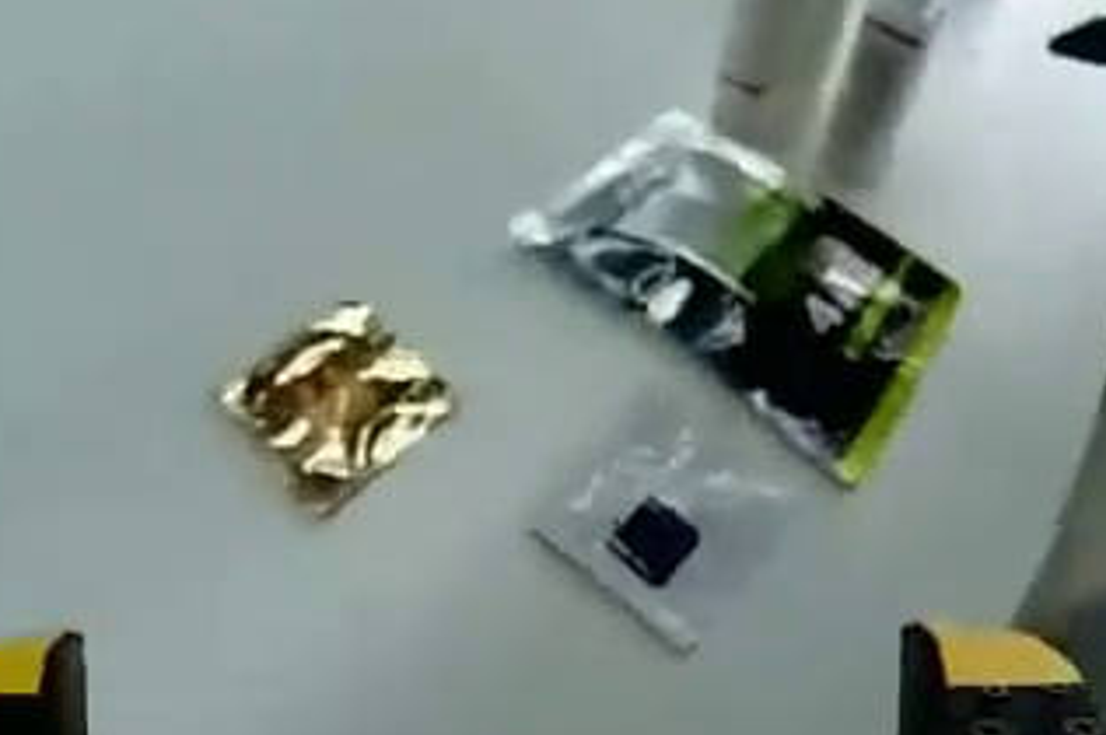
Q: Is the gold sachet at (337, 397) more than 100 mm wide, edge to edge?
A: No
